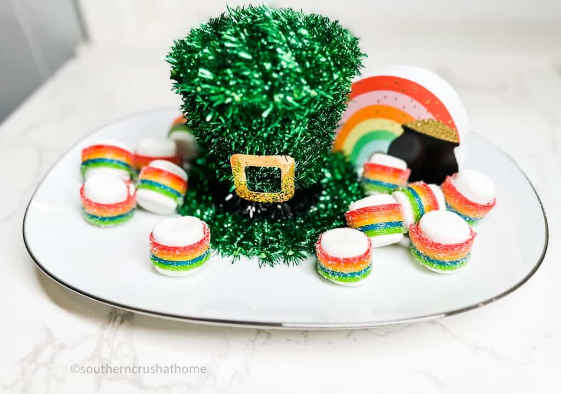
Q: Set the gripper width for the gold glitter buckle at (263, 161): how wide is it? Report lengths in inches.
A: approx. 1.2 in
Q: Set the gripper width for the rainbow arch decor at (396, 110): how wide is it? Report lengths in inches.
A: approx. 2.6 in
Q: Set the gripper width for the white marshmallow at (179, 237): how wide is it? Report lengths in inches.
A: approx. 1.1 in
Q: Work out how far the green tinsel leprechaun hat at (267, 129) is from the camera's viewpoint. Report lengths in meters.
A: approx. 0.360 m
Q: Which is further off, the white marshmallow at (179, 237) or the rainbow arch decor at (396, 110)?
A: the rainbow arch decor
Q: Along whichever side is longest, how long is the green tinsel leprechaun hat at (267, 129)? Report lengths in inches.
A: approx. 4.7 in
